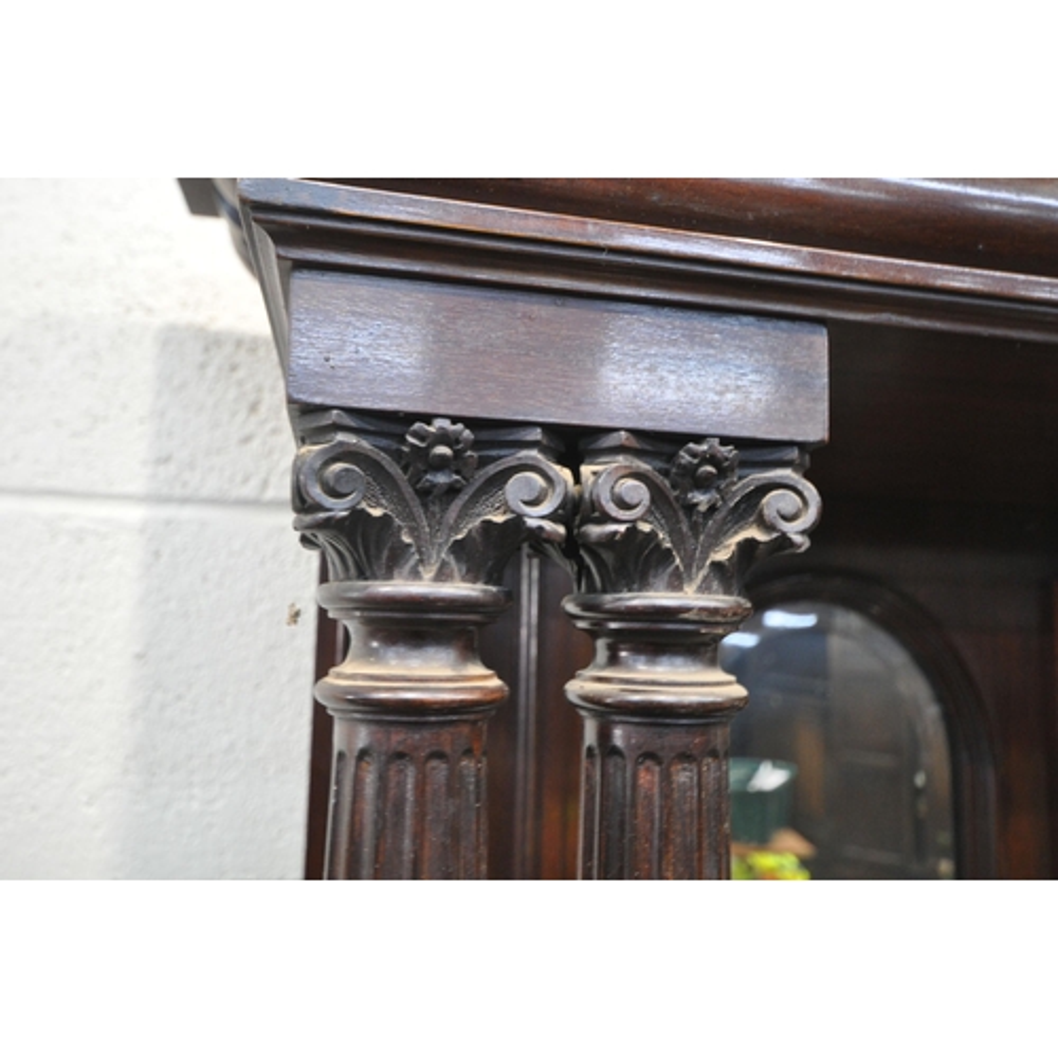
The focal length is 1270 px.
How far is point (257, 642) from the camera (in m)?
0.68
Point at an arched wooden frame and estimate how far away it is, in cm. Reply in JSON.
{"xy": [942, 682], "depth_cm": 74.0}
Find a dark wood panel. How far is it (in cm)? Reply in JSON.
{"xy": [551, 360], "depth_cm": 42.9}
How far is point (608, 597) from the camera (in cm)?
44.3
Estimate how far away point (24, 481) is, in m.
0.67
